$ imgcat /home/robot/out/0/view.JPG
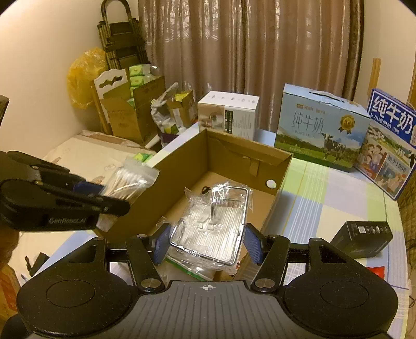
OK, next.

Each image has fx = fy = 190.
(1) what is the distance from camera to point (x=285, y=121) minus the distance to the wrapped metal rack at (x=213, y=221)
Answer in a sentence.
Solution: Along the optical axis, point (x=285, y=121) lies beyond the wrapped metal rack at (x=213, y=221) by 0.367m.
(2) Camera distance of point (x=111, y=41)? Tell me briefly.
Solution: The estimated depth of point (x=111, y=41) from the camera is 1.201m.
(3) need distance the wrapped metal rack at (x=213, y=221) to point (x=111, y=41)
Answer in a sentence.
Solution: distance from the wrapped metal rack at (x=213, y=221) to point (x=111, y=41) is roughly 1.831m
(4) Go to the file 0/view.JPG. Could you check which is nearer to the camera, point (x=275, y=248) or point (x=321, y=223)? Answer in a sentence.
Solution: Of point (x=275, y=248) and point (x=321, y=223), the camera is closer to point (x=275, y=248).
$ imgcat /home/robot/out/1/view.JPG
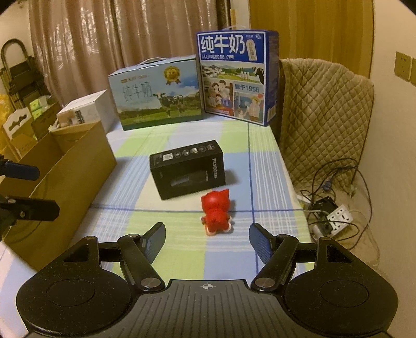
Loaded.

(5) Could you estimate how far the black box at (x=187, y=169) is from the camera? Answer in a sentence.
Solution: From where the picture was taken, the black box at (x=187, y=169) is about 0.331m away.
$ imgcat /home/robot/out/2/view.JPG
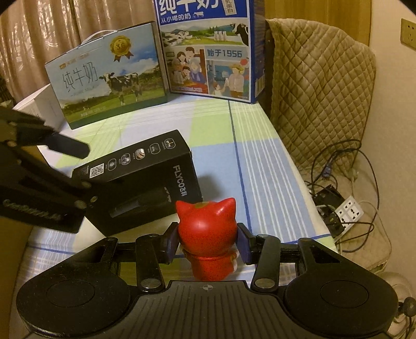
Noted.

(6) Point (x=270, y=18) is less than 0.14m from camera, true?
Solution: No.
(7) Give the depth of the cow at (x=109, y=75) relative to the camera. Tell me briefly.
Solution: The cow at (x=109, y=75) appears at a camera distance of 0.340m.
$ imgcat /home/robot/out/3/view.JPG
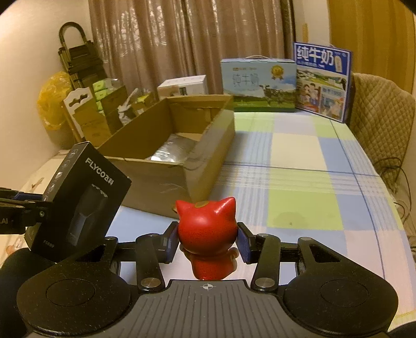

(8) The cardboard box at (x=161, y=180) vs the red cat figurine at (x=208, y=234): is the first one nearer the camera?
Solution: No.
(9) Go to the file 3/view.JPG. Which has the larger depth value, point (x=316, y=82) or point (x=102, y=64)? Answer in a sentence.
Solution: Of point (x=316, y=82) and point (x=102, y=64), the more remote from the camera is point (x=102, y=64).
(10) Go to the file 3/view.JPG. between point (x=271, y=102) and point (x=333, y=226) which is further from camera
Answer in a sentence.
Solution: Of point (x=271, y=102) and point (x=333, y=226), the more distant from the viewpoint is point (x=271, y=102).
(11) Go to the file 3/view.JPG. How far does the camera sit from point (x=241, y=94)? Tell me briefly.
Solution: Measured from the camera, point (x=241, y=94) is 0.655m away.
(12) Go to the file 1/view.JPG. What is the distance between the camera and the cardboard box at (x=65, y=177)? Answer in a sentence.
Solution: The image puts the cardboard box at (x=65, y=177) at a depth of 0.287m.
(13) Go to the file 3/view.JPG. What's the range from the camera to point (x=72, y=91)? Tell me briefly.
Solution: Along the camera's viewing axis, point (x=72, y=91) is 1.158m out.
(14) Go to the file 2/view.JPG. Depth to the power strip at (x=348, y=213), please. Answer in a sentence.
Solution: From where the picture was taken, the power strip at (x=348, y=213) is about 0.448m away.
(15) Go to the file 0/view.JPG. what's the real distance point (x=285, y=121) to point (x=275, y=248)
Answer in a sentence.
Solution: The segment joining point (x=285, y=121) and point (x=275, y=248) has a length of 0.504m.
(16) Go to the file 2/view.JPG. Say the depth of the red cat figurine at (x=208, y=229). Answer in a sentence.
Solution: The camera sees the red cat figurine at (x=208, y=229) at a depth of 0.114m.
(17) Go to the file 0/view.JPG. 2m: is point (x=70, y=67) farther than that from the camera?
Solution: No.
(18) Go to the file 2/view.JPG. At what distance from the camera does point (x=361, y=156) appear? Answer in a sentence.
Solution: From where the picture was taken, point (x=361, y=156) is about 0.571m away.
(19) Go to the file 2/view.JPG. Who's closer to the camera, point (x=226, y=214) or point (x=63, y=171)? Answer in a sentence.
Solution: Between point (x=226, y=214) and point (x=63, y=171), the lens is nearest to point (x=226, y=214).
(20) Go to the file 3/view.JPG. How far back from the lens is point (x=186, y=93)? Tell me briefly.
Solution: Measured from the camera, point (x=186, y=93) is 0.679m away.
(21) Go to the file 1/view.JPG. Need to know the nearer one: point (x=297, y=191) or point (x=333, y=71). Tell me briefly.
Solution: Depth-wise, of point (x=297, y=191) and point (x=333, y=71), the nearer is point (x=333, y=71).
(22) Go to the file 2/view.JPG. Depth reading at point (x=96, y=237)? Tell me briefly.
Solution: Point (x=96, y=237) lies at roughly 0.206m from the camera.
